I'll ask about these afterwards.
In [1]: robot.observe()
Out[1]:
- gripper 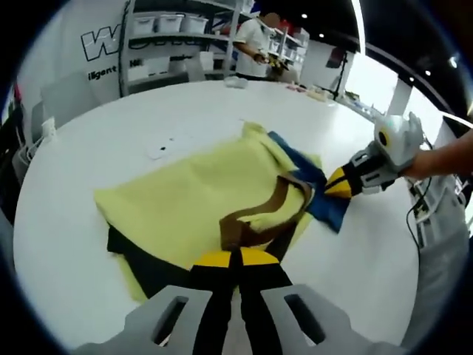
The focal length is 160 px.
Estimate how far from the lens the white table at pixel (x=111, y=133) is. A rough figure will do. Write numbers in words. Twenty-nine centimetres
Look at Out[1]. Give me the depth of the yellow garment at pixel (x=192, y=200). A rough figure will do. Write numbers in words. Seventeen centimetres
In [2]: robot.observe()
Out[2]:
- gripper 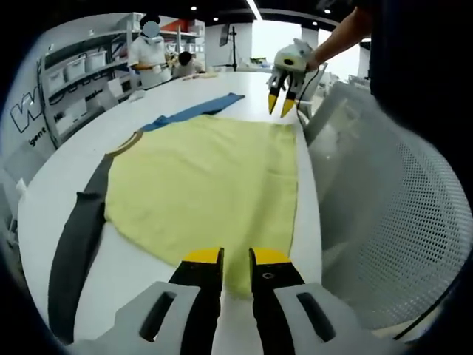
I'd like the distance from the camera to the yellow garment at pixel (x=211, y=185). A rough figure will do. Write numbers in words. Twenty-three centimetres
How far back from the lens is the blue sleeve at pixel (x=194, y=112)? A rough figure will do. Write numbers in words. Forty-seven centimetres
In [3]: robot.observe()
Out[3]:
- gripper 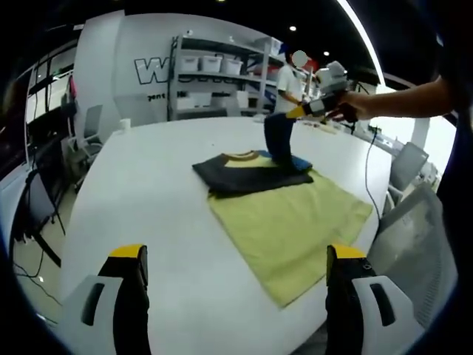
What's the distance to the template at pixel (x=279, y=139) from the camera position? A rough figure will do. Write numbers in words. Forty-one centimetres
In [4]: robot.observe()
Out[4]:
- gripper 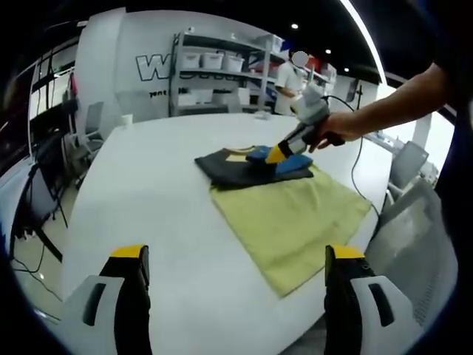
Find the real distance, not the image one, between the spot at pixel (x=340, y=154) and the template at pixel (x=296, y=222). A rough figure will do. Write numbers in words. Fifty-eight centimetres
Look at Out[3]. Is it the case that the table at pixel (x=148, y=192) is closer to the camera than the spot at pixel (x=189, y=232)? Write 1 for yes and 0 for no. 0
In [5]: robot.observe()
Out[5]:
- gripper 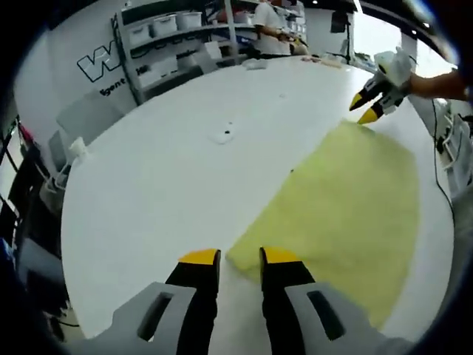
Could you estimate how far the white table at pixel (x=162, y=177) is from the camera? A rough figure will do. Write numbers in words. Twenty-four centimetres
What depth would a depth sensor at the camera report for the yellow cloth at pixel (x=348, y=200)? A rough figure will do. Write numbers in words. Seventeen centimetres
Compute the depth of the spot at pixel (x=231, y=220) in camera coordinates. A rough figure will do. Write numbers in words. Eighteen centimetres
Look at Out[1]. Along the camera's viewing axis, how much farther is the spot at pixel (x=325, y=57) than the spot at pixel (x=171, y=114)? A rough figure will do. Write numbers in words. Two hundred ninety-six centimetres
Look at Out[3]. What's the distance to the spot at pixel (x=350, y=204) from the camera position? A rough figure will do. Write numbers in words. Thirty-three centimetres
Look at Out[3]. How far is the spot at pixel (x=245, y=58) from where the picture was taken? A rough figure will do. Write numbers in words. Two hundred fifty-eight centimetres
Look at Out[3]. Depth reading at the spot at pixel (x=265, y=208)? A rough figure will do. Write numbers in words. Thirty centimetres
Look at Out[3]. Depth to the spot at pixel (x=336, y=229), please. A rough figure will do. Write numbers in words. Twenty-six centimetres
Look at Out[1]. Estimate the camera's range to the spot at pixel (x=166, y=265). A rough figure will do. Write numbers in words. Eleven centimetres
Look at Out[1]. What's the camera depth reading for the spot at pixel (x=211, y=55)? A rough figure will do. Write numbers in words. One hundred seventy-five centimetres
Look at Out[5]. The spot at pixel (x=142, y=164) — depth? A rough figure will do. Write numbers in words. Twenty-eight centimetres
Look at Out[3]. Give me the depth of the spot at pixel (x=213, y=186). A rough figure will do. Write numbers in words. Thirty-two centimetres
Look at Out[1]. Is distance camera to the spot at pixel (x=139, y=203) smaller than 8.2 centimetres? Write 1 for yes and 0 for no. 0
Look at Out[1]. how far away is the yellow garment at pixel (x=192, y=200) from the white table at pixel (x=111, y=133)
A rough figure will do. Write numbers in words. Thirty-two centimetres
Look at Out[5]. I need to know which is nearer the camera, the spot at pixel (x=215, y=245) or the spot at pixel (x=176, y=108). The spot at pixel (x=215, y=245)
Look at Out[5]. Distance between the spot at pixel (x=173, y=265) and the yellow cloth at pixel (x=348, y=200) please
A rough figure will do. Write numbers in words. Twenty-three centimetres
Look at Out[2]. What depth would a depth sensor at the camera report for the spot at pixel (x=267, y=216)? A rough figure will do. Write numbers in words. Nineteen centimetres
